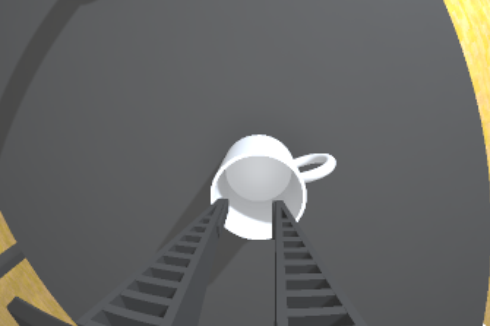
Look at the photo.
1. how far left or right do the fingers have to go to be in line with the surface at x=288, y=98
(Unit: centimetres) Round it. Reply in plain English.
To be in line with the surface at x=288, y=98, the fingertips should slide 3 centimetres right.
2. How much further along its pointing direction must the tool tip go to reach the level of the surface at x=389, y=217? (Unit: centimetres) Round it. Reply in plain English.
For the fingertips to be even with the surface at x=389, y=217, the arm must advance 17 centimetres.
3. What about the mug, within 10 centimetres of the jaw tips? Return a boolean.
False
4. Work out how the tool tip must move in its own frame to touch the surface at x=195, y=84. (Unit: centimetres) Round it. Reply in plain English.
Measured from the fingertips in the gripper frame, the surface at x=195, y=84 lies 8 centimetres left, 5 centimetres up and 17 centimetres forward.
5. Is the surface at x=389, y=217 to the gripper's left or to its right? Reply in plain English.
Relative to the gripper, the surface at x=389, y=217 is on the right.
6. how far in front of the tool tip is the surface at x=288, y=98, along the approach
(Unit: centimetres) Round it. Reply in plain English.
The approach depth from the fingertips to the surface at x=288, y=98 is about 18 centimetres.
